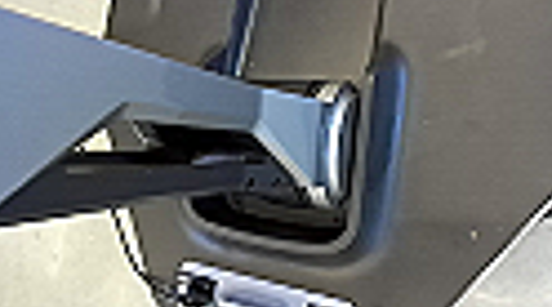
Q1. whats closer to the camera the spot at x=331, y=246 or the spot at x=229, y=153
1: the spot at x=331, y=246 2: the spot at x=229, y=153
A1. 2

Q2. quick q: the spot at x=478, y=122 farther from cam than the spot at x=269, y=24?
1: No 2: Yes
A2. 1

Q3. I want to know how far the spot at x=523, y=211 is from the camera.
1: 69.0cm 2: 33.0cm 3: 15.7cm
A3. 2

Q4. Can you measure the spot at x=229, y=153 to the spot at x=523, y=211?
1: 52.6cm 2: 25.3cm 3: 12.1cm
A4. 2

